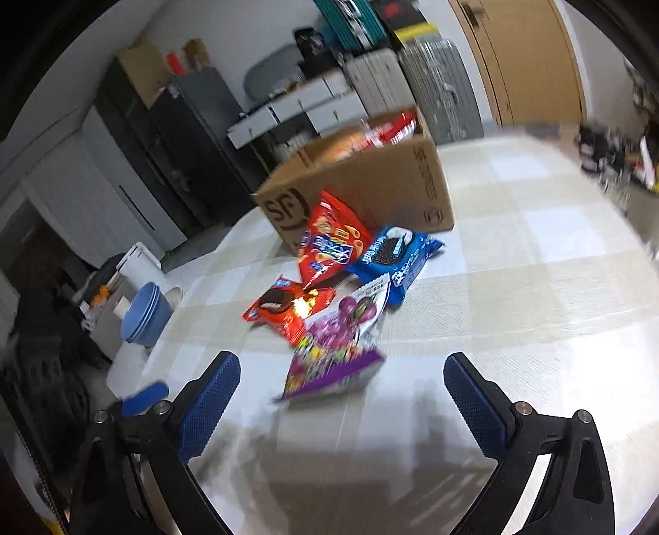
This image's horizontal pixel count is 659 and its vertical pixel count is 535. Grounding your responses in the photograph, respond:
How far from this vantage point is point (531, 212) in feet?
0.714

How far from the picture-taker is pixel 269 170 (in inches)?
76.61

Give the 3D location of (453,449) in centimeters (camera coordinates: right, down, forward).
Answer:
(7.1, 10.3, 12.1)

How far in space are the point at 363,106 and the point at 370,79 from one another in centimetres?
21.7

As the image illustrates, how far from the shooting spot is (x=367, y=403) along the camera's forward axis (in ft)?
0.562

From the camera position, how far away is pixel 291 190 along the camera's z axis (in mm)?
265

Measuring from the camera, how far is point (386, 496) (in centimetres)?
11.6

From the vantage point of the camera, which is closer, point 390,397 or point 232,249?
point 390,397

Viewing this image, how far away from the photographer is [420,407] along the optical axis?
0.499 ft

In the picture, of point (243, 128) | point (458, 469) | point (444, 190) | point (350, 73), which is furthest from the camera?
point (243, 128)

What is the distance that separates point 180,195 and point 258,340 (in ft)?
9.022

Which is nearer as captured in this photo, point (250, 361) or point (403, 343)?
point (403, 343)

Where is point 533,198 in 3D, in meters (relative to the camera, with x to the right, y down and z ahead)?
(0.236, -0.105, 0.229)

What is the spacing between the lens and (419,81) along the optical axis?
1.174 meters

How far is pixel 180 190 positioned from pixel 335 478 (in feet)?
9.473

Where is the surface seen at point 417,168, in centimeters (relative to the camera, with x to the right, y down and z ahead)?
(7.2, -10.9, 21.2)

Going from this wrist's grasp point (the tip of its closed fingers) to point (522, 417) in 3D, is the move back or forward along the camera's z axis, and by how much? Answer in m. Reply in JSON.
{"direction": "back", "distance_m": 0.071}

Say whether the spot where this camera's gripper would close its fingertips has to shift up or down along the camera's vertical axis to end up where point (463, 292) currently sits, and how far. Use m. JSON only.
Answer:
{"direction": "up", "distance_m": 0.029}

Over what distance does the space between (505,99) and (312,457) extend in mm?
2535

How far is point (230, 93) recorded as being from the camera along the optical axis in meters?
1.655

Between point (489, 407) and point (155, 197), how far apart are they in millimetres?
3369

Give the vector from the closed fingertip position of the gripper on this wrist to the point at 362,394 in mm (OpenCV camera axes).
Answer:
(16, 47, 49)

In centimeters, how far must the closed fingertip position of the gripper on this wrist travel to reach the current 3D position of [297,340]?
11.2

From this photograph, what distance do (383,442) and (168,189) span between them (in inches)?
120.43

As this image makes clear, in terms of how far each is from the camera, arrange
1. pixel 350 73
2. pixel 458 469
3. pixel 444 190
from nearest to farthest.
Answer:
pixel 458 469
pixel 444 190
pixel 350 73

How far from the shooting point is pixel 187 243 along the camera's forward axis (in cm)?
286.1

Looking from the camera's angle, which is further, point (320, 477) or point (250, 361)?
point (250, 361)
